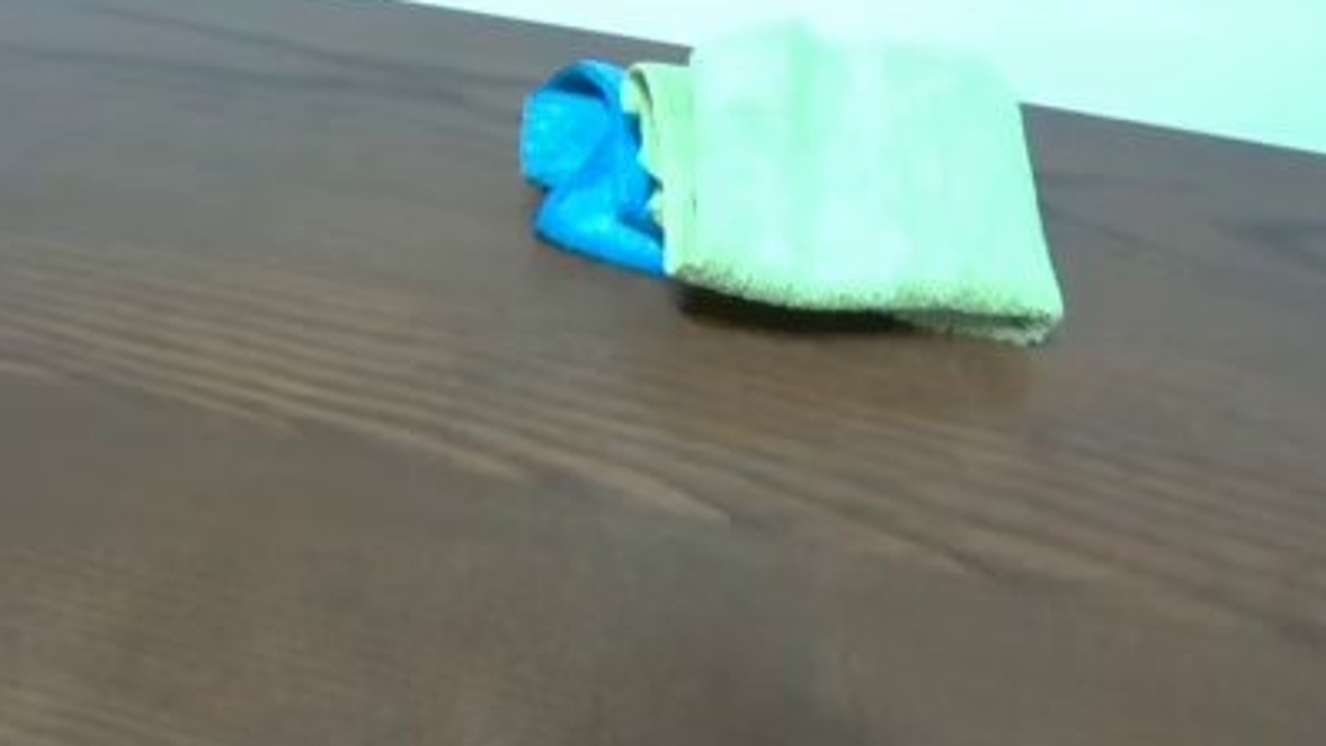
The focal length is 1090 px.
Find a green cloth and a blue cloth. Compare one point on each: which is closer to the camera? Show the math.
Green cloth: at (834, 154), depth ≈ 38.1 cm
Blue cloth: at (581, 168), depth ≈ 42.3 cm
Comparison: 38.1 < 42.3
Answer: green cloth
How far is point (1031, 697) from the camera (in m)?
0.287
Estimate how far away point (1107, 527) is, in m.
0.335
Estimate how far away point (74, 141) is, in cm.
46.6
